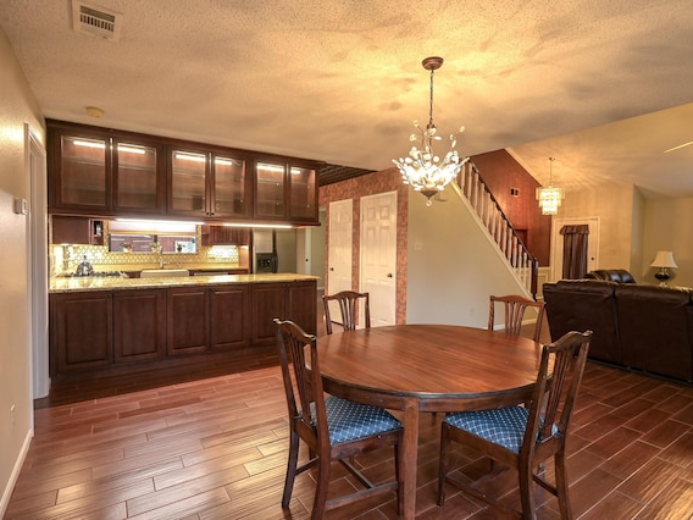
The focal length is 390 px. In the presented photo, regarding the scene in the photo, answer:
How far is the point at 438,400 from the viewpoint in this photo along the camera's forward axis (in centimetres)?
164

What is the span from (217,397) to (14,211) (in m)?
2.01

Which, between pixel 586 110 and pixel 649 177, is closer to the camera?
pixel 586 110

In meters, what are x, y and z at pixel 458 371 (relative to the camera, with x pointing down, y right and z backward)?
(0.54, 0.55, -1.89)

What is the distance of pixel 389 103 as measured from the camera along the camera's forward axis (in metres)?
3.11

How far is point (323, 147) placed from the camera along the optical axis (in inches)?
175

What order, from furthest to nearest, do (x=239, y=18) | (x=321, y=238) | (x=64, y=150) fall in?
(x=321, y=238)
(x=64, y=150)
(x=239, y=18)

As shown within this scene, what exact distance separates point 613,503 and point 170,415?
2.90m

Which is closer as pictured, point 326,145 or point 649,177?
point 326,145

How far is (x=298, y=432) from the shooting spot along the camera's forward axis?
1926 millimetres

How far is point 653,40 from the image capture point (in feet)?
6.96

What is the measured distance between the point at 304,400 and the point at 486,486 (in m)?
1.17

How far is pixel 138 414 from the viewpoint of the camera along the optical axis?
9.90 feet

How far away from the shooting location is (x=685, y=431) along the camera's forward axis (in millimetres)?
2758

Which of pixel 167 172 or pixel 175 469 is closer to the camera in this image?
pixel 175 469

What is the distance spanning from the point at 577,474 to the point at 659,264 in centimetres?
725

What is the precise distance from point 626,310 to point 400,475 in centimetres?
334

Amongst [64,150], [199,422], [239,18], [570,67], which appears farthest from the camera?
[64,150]

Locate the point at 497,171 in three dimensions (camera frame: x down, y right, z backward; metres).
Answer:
(-1.88, 3.20, -8.23)

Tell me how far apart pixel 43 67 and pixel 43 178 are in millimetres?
1015

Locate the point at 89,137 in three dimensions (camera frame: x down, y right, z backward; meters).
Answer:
(-1.21, -2.54, -3.86)

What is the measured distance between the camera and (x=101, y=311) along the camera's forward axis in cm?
378

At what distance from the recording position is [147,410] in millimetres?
3088
